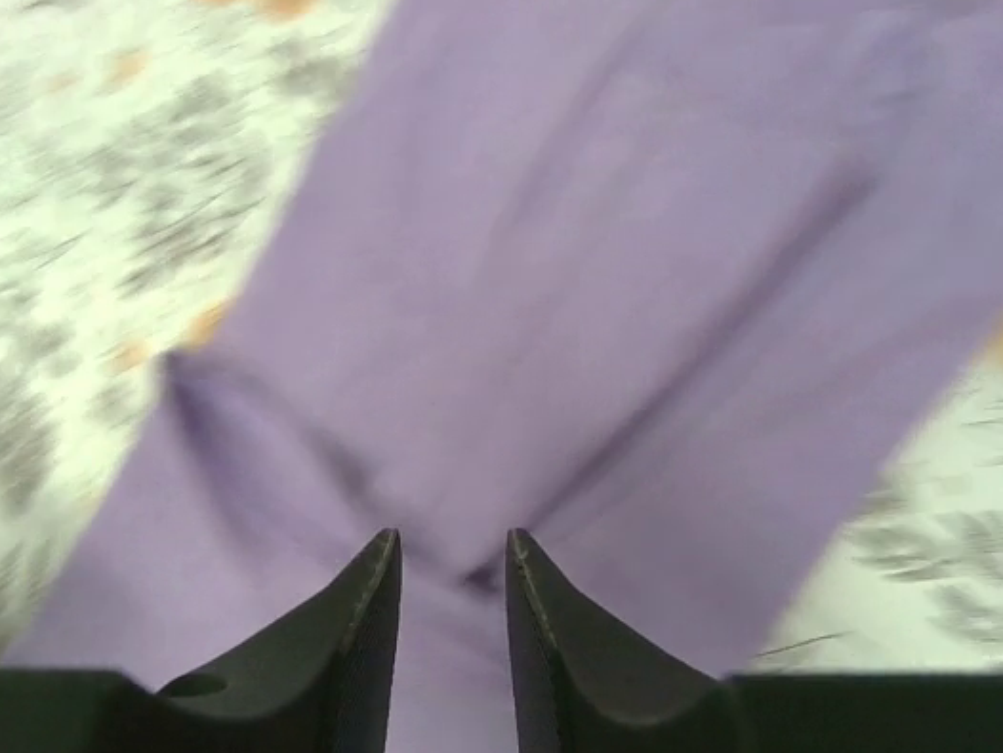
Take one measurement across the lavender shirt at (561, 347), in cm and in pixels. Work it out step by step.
Physical size ≈ 23.6 cm
Edge pixels: (306, 181), (835, 525)
Size in pixels = √((835 − 306)² + (525 − 181)²) = 631 px
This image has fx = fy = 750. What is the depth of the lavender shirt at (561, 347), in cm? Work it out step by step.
Distance from the camera = focal length × physical size ÷ size in pixels = 750 × 23.6 ÷ 631 = 28.1 cm
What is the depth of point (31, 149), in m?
0.37
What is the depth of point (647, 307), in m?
0.26
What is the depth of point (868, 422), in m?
0.23
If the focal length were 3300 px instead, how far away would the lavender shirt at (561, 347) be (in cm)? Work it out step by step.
Distance from the camera = focal length × physical size ÷ size in pixels = 3300 × 23.6 ÷ 631 = 123.4 cm
